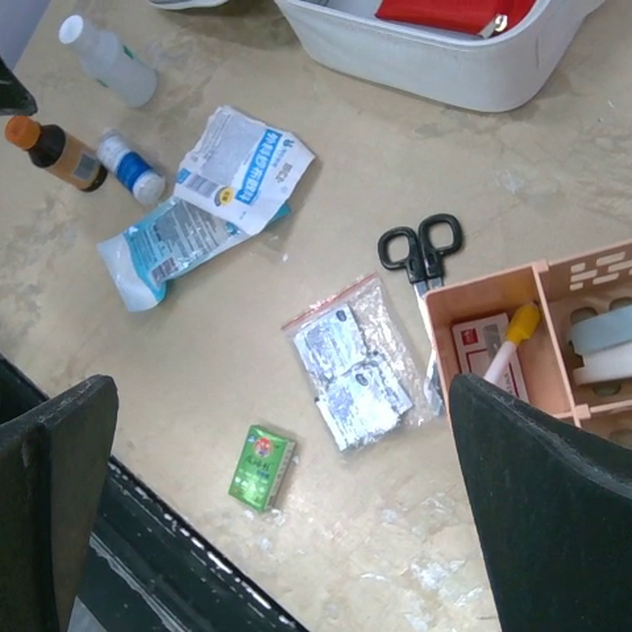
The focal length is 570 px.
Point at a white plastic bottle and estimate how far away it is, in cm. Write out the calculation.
Pixel: (108, 62)
Opposite edges: (92, 75), (122, 43)
Apparent size = √((122 - 92)² + (75 - 43)²) = 44 px
Actual size ≈ 4.1 cm
Distance = focal length · actual size / apparent size = 570 · 4.1 / 44 = 53.1 cm
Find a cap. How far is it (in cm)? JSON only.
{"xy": [24, 128], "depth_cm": 51.6}
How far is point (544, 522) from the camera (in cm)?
9.5
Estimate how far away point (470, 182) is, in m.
0.426
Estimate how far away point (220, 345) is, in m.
0.493
